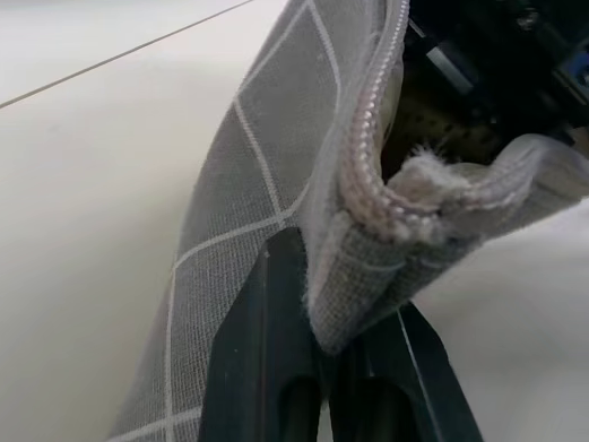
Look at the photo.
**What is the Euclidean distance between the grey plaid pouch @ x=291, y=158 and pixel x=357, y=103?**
0.046 m

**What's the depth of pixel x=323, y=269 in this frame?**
0.061 m

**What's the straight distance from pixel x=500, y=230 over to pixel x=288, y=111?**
0.068 m

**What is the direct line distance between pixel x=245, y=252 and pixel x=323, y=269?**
0.049 m

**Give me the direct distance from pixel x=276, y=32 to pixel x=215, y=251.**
0.068 m

